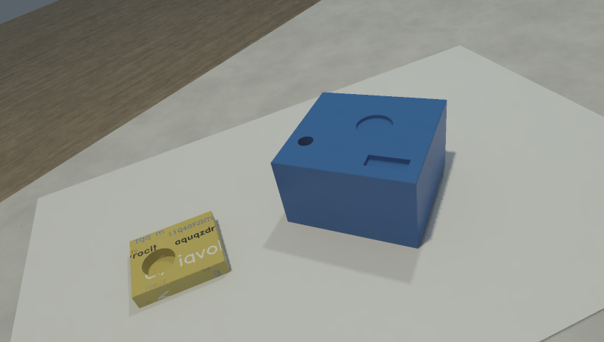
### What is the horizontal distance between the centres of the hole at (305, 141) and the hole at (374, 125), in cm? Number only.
7

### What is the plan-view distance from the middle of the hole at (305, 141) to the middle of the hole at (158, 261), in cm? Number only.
17

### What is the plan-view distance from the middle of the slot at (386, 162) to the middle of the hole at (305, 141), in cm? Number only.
8

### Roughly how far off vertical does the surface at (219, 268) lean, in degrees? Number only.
0

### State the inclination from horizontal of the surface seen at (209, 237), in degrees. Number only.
0

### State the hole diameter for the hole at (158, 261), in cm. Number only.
3

